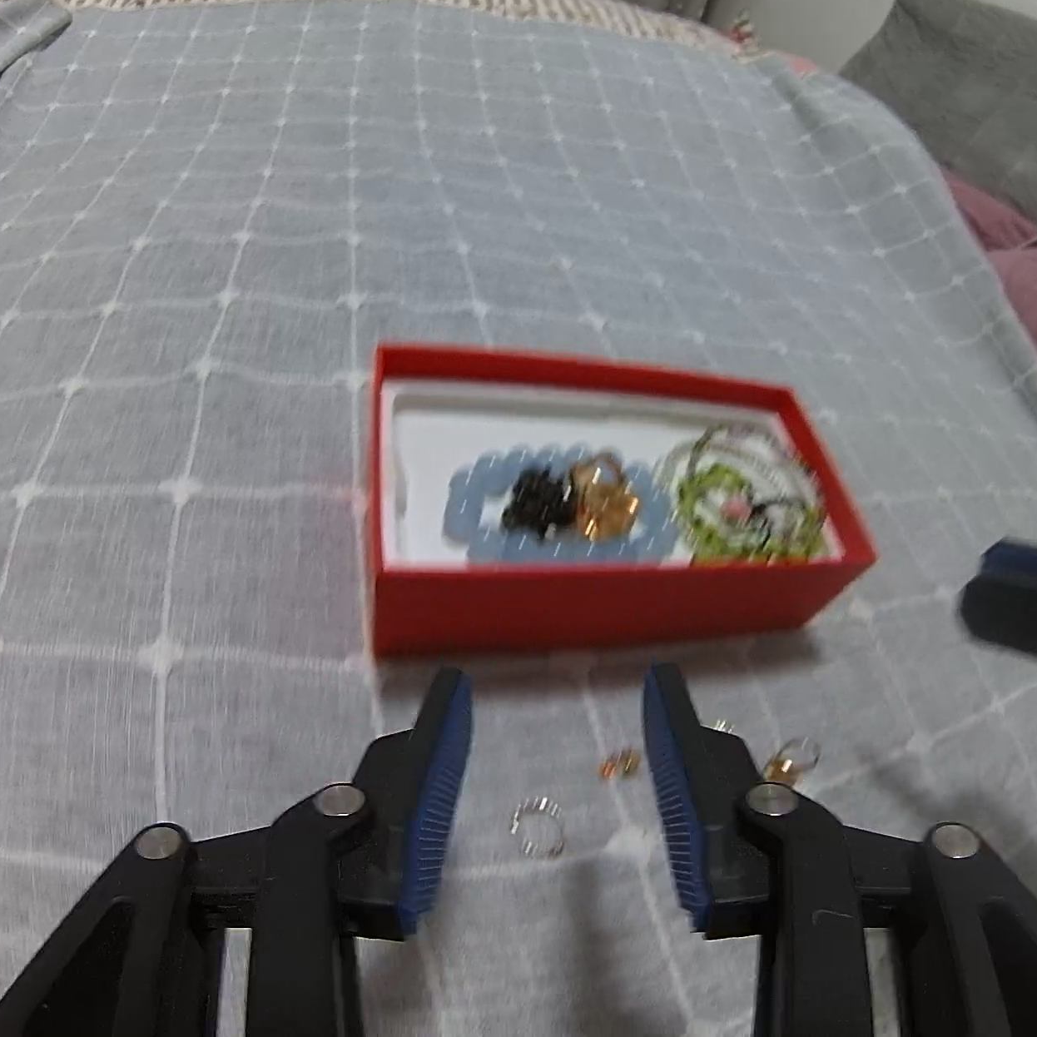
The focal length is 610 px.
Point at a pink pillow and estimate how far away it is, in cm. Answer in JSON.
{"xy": [1000, 227], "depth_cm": 78.6}
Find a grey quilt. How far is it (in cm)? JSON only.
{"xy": [168, 223], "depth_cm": 32.2}
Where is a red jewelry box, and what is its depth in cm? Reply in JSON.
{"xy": [468, 607], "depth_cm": 17.5}
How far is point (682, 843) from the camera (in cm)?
8.0
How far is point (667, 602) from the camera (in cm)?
19.8
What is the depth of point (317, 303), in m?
0.301
